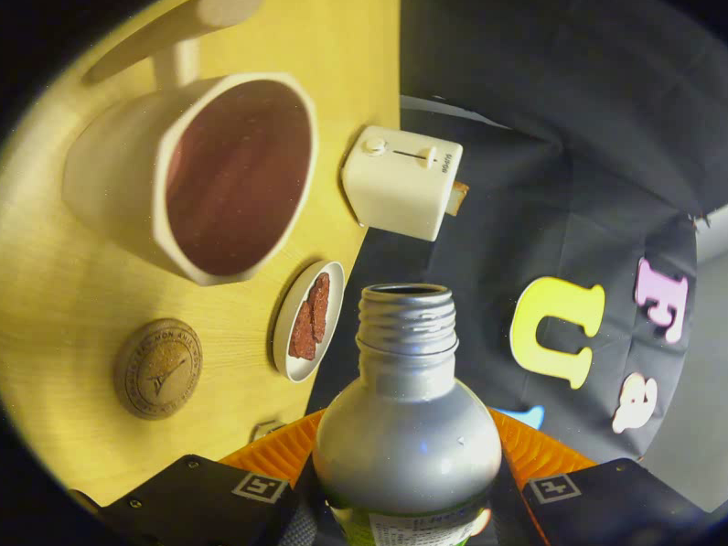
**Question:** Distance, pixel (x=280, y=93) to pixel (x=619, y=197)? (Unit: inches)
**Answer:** 45.0

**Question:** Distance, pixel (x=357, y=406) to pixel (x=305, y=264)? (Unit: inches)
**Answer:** 13.4

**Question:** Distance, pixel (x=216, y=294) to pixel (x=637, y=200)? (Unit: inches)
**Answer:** 50.0

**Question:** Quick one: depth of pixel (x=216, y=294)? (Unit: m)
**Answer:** 0.232

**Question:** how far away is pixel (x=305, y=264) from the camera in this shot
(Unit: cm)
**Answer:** 41.1

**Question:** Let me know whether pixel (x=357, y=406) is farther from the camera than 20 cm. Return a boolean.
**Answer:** False

